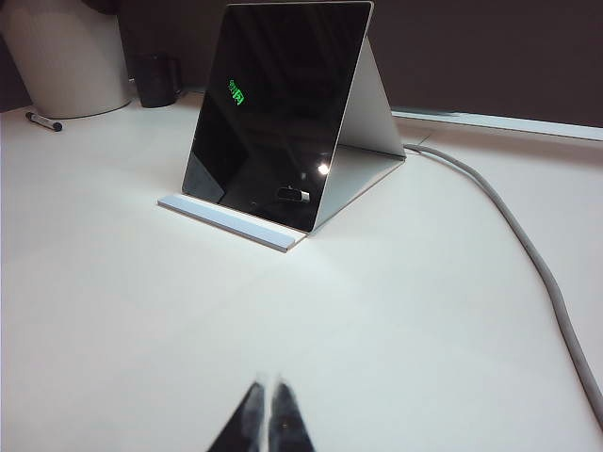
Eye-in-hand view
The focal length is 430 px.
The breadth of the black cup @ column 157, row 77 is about 9 cm.
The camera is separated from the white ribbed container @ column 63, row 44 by 79 cm.
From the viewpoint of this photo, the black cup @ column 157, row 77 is 89 cm away.
